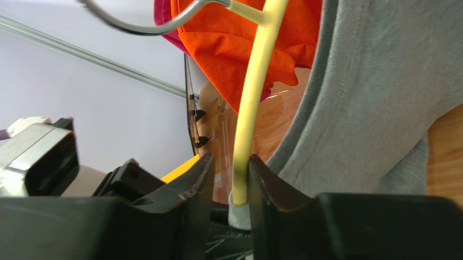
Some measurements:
For the fingers to line up with the orange t-shirt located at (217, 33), the hand should shift 14 mm left.
The approach-axis offset between the TCP and the orange t-shirt is 225 mm.
